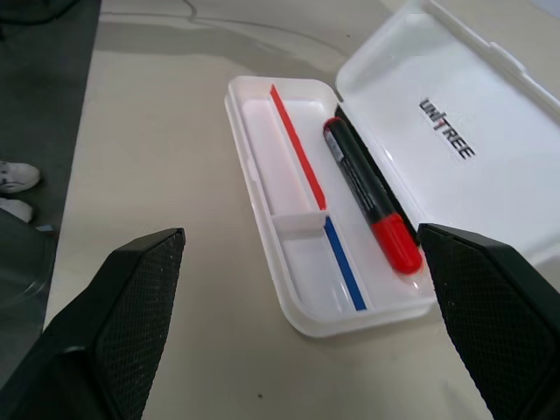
For a two-finger grasp, how wide is the red marker at pixel (372, 197)?
Answer: 19 millimetres
